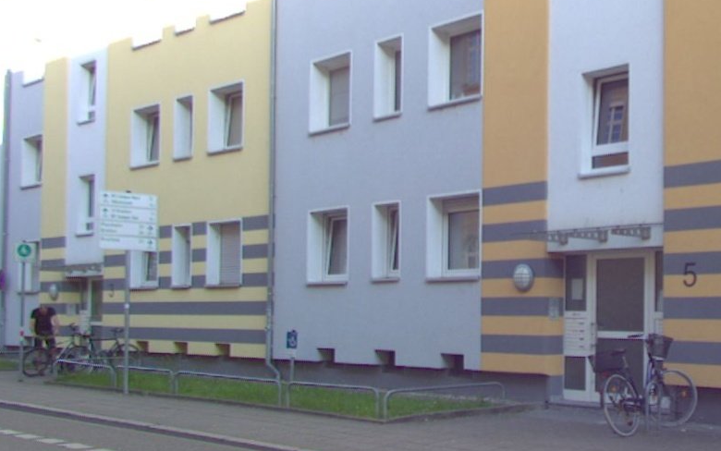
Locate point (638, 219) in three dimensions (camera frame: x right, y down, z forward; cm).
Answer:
(370, -10, 1192)

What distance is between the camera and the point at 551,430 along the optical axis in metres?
10.7

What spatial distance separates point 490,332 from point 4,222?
24550 millimetres

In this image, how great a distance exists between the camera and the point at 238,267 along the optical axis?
65.2 ft

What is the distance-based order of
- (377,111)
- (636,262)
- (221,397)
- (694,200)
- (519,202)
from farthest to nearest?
1. (377,111)
2. (221,397)
3. (519,202)
4. (636,262)
5. (694,200)

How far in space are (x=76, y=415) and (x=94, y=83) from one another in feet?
39.2

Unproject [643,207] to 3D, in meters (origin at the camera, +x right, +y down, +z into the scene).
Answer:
(3.76, -0.25, 11.89)

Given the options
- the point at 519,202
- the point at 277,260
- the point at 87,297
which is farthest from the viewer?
the point at 87,297

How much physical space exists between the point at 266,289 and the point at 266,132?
3041 millimetres

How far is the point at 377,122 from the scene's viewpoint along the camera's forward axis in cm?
1646

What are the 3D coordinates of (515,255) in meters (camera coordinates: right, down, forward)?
(2.31, 0.42, 13.56)

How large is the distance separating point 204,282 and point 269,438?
9.66m

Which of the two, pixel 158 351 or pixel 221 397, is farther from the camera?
pixel 158 351

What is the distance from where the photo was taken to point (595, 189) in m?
12.5

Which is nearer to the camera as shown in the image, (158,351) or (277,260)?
(277,260)

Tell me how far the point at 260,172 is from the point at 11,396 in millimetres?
5948

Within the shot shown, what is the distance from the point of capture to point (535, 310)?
519 inches

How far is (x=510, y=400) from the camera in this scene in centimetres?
1357

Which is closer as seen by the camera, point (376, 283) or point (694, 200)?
point (694, 200)

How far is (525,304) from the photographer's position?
13.3m

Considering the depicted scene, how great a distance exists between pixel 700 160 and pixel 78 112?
18255mm

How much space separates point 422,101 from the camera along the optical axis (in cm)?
1548

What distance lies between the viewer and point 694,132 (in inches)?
443
